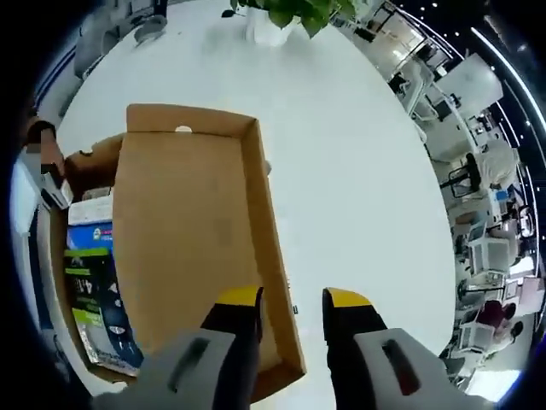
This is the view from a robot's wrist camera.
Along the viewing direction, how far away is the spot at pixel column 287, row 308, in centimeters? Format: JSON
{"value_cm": 15.4}

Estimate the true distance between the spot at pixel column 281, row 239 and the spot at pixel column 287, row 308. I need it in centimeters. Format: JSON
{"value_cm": 10.5}

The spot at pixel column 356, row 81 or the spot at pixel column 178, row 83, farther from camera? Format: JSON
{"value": "spot at pixel column 356, row 81"}

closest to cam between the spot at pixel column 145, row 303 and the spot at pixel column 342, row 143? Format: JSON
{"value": "spot at pixel column 145, row 303"}

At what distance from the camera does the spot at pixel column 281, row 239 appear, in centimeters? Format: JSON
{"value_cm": 24.4}

